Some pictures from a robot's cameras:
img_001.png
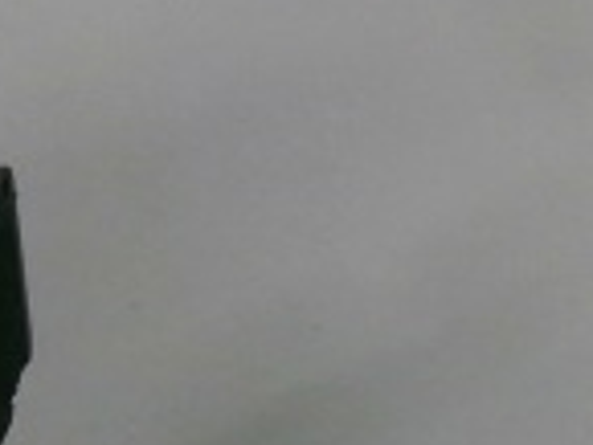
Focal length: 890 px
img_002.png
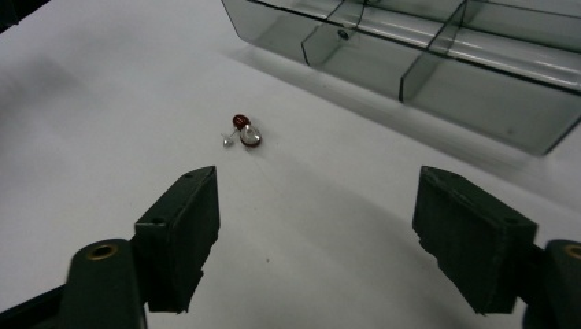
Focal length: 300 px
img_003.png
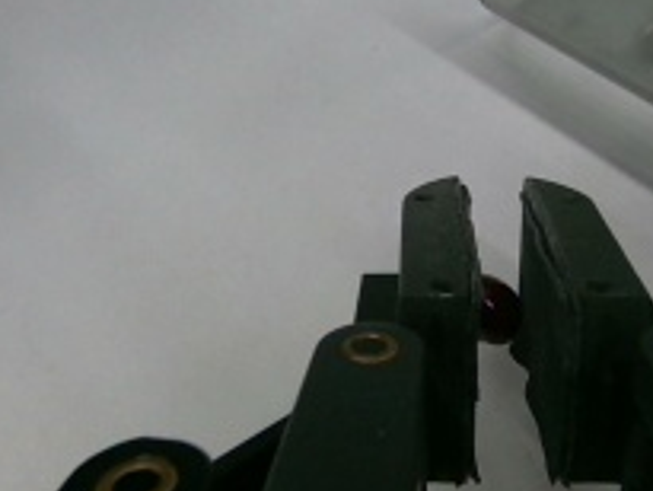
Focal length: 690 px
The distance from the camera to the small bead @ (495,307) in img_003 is 10 centimetres.
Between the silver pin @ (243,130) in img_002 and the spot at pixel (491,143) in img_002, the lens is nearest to the spot at pixel (491,143) in img_002.
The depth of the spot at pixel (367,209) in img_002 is 13 centimetres.
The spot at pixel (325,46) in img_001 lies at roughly 20 centimetres from the camera.
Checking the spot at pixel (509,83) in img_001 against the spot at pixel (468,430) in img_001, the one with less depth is the spot at pixel (468,430) in img_001.
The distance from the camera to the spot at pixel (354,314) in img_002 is 11 centimetres.
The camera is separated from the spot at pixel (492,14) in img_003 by 15 centimetres.
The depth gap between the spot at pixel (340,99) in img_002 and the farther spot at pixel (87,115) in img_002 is 5 centimetres.
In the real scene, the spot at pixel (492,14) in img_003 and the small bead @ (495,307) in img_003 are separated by 8 centimetres, point to point.
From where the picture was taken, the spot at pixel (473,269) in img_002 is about 7 centimetres away.
